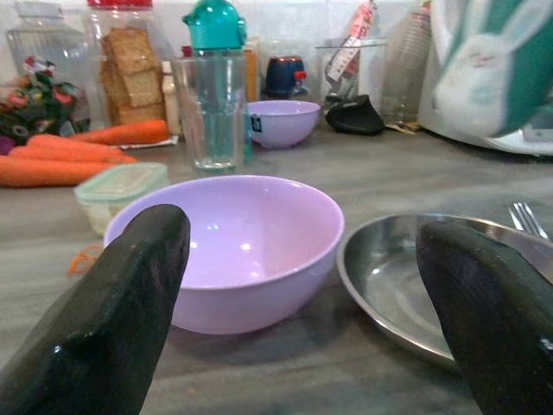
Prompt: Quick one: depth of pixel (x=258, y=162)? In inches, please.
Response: 20.7

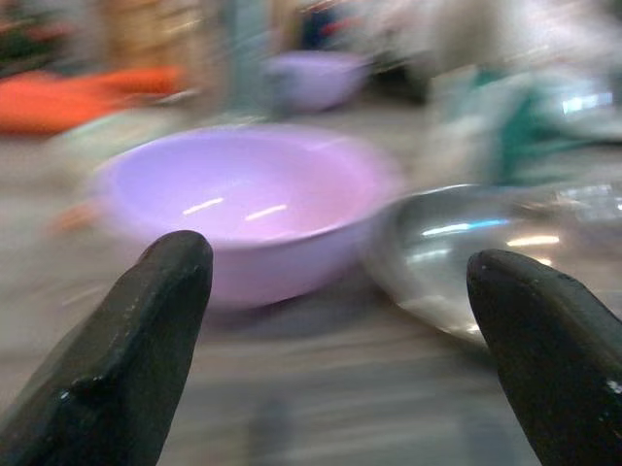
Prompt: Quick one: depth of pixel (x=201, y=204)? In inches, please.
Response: 9.5

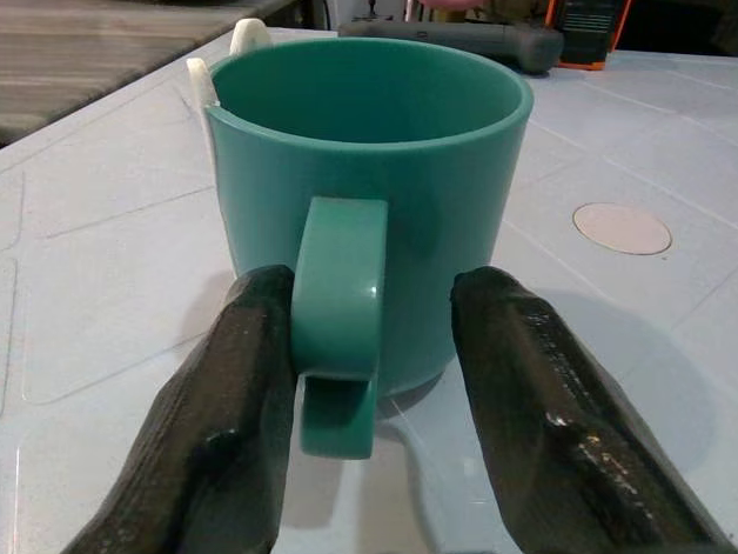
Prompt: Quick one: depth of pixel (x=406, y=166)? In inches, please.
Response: 3.7

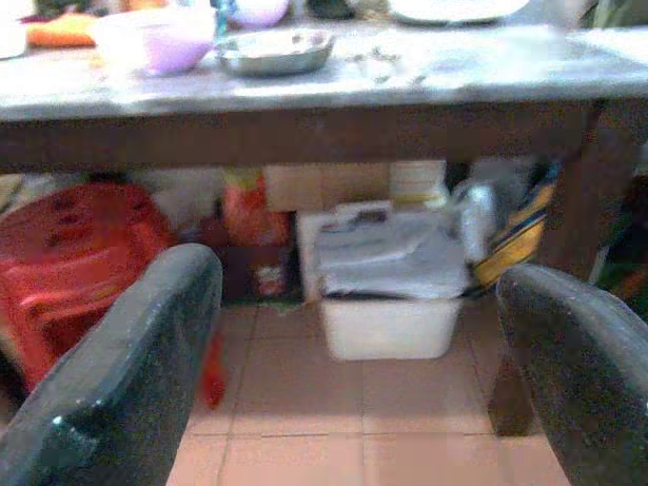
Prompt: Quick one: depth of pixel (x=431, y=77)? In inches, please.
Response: 18.5

